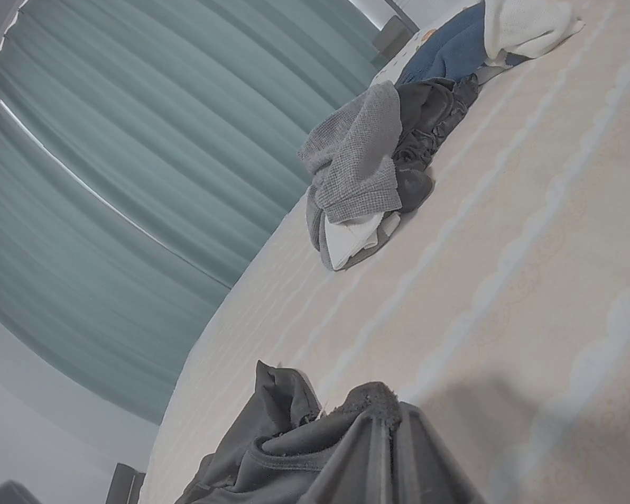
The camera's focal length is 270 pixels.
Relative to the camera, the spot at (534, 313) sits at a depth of 10.5 cm.
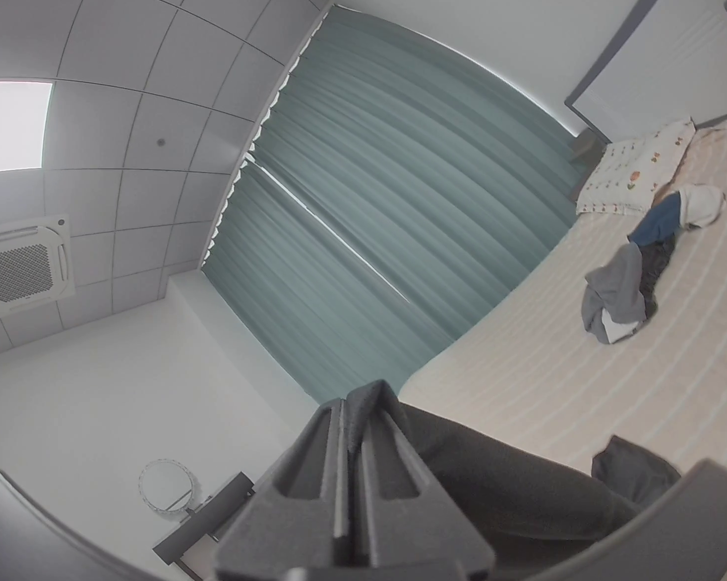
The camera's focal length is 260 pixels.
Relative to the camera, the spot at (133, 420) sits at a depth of 171.4 cm.
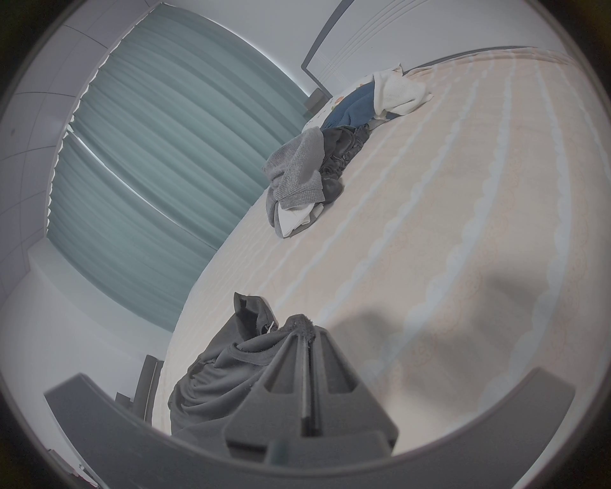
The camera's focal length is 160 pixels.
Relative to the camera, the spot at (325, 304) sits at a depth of 17.4 cm.
